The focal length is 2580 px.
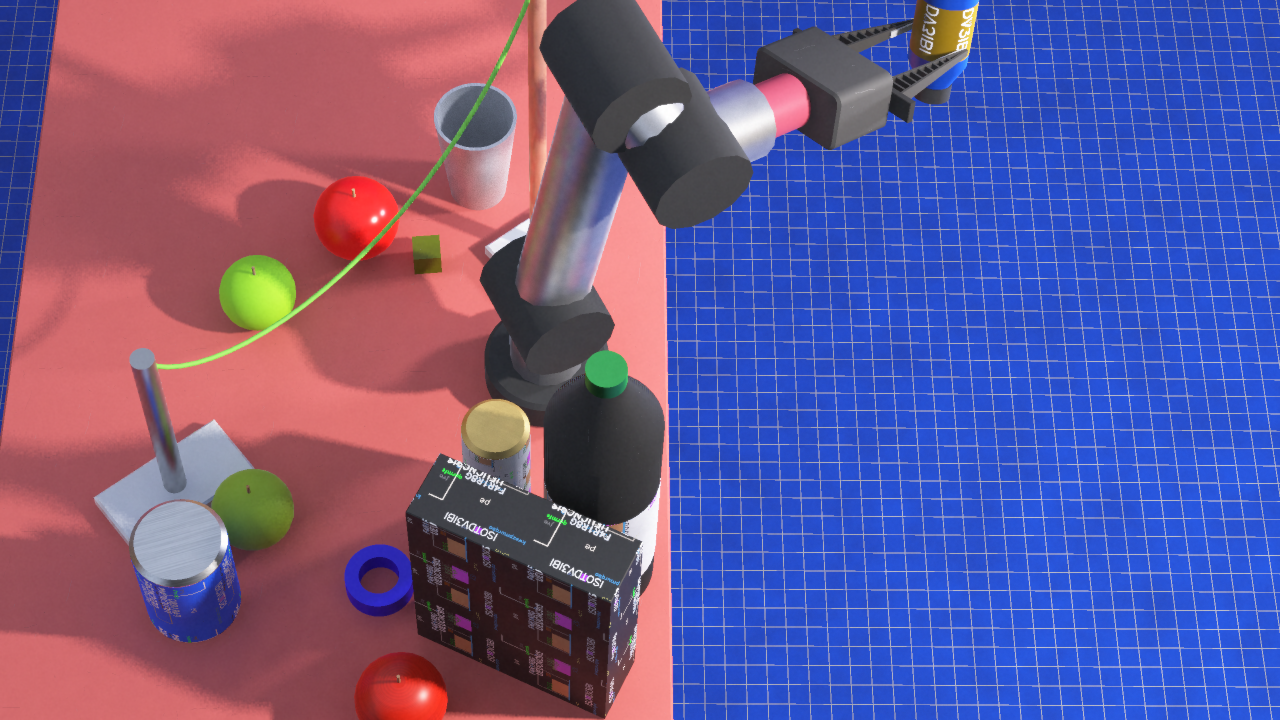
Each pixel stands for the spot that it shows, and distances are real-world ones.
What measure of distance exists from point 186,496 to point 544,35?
512 mm

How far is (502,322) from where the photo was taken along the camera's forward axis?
213.7 centimetres

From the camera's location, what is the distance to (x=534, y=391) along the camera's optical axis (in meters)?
2.104

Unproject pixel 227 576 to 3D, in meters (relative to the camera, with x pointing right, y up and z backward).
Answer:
(-0.315, -0.165, -1.967)

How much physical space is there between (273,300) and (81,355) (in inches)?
6.74

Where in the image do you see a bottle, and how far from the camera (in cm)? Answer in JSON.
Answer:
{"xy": [941, 39], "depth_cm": 198.1}

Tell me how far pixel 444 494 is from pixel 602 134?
0.283 m

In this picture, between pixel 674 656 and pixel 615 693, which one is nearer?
pixel 615 693

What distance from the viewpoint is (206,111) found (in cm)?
227.7

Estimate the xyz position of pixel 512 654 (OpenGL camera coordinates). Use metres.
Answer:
(-0.098, -0.226, -1.974)

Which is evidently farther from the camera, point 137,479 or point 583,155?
point 137,479

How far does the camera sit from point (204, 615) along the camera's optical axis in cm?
198.0

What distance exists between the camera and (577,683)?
1963mm

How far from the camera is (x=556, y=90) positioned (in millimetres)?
2301

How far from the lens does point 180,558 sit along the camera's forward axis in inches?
76.18

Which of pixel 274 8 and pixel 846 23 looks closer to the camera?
pixel 274 8

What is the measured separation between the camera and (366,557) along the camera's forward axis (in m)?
2.041

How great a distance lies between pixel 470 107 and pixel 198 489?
401 mm
